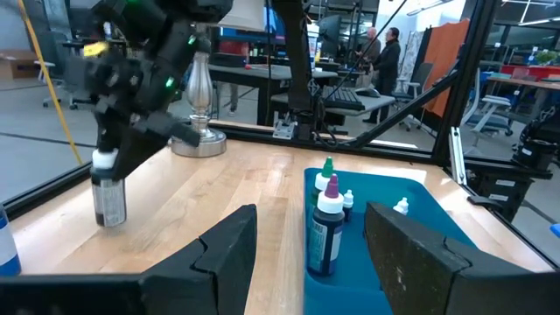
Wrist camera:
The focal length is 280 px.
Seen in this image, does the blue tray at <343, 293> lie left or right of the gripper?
Right.

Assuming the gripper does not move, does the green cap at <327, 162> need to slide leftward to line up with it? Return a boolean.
True

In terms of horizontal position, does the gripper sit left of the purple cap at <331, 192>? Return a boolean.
True

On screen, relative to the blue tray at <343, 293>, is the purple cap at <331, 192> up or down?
Up.

